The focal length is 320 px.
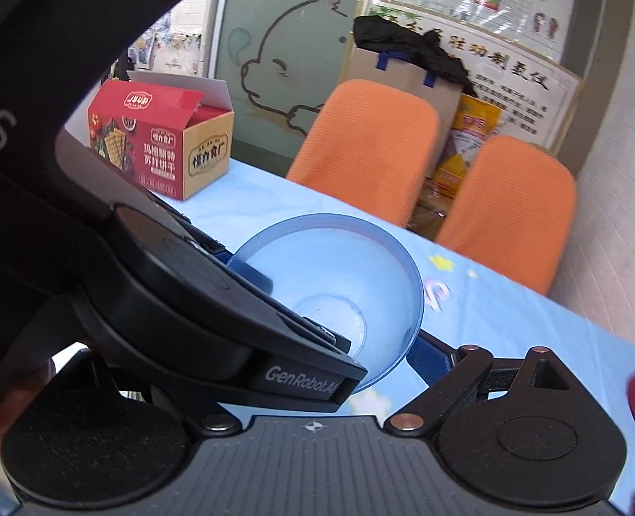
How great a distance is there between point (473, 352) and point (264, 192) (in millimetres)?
434

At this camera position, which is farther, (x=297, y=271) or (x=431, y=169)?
(x=431, y=169)

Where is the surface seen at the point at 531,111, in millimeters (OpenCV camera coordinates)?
(830, -560, 944)

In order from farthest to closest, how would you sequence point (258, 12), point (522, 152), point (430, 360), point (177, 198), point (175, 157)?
1. point (258, 12)
2. point (522, 152)
3. point (177, 198)
4. point (175, 157)
5. point (430, 360)

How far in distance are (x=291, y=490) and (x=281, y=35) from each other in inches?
64.52

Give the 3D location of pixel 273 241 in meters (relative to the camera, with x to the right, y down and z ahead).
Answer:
(-0.022, -0.008, 0.160)

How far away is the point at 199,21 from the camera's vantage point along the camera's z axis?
1.354 metres

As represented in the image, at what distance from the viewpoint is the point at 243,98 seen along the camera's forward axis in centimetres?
151.8

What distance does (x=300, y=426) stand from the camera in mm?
56

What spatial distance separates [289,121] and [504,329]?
142.5 cm

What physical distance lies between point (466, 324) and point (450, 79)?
0.914 m

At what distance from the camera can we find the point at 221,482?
0.040 m

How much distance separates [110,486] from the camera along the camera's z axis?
3.3cm

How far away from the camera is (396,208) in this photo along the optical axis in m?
0.829

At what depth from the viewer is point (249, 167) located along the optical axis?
1.768ft

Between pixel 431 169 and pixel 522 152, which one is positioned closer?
pixel 522 152

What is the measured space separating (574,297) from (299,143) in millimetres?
1365

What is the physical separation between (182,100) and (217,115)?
66 millimetres

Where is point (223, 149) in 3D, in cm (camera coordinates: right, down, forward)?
(-14.6, -17.0, 46.7)

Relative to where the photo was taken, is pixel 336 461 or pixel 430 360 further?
pixel 430 360

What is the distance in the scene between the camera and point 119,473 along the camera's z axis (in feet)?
0.118

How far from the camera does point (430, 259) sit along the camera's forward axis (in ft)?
1.426

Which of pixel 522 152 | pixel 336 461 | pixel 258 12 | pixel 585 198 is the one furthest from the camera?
pixel 258 12
